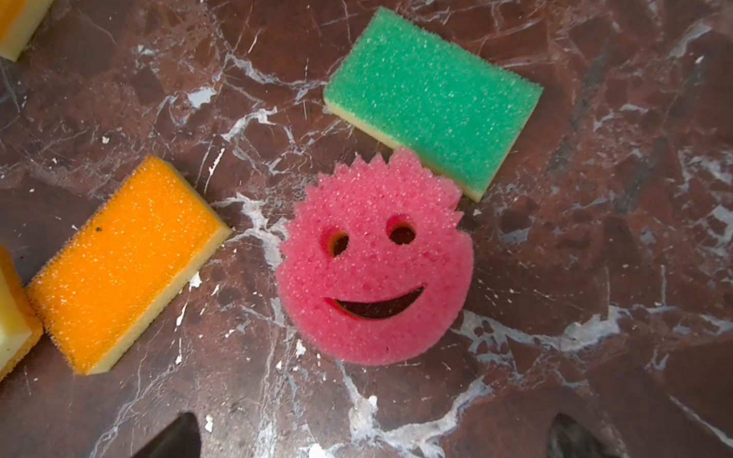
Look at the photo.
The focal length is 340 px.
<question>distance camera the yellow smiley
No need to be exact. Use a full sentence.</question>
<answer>I'd need a view that shows the yellow smiley, and this one doesn't.</answer>
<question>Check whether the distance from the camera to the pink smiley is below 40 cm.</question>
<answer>Yes.</answer>
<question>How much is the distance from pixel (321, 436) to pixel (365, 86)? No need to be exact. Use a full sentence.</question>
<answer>The distance from pixel (321, 436) to pixel (365, 86) is 19 cm.</answer>
